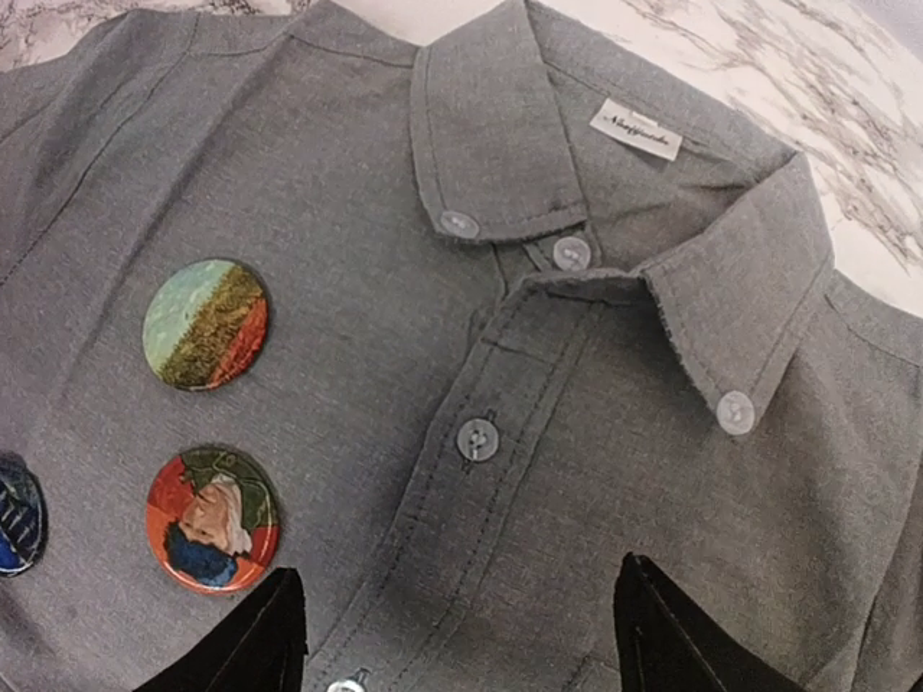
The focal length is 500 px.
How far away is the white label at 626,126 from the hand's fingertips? 166mm
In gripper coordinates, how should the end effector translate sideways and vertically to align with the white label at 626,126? 66mm to the right, 87mm up
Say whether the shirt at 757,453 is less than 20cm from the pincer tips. yes
